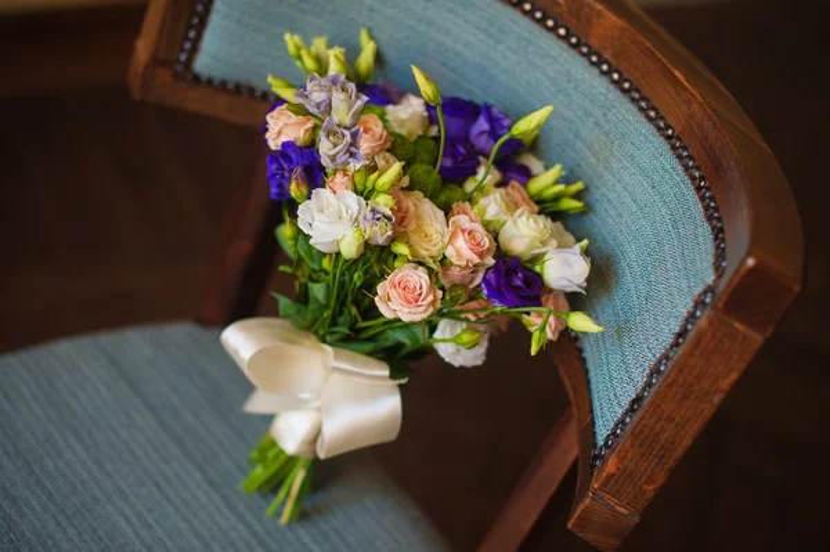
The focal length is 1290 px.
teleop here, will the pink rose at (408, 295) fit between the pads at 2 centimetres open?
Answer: nope
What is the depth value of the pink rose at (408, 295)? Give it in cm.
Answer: 92.9 centimetres
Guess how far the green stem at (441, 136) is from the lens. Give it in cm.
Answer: 96.5 centimetres
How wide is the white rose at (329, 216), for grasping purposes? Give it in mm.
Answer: 45 millimetres
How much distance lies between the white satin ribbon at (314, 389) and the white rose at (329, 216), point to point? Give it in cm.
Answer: 23.1 centimetres
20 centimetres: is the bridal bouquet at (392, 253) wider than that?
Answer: yep
